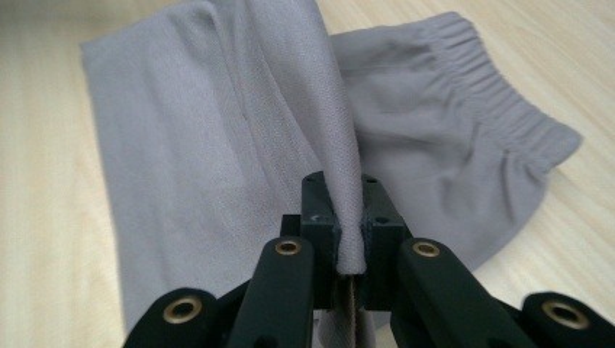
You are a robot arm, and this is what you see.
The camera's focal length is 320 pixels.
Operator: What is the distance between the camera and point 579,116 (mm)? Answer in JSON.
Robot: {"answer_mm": 218}
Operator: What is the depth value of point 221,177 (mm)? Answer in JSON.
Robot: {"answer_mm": 187}
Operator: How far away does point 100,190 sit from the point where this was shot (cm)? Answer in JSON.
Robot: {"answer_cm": 20.7}
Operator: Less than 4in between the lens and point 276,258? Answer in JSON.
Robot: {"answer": true}
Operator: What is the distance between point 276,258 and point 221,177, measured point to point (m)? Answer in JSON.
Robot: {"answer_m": 0.128}
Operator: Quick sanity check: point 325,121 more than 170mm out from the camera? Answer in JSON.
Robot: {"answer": false}
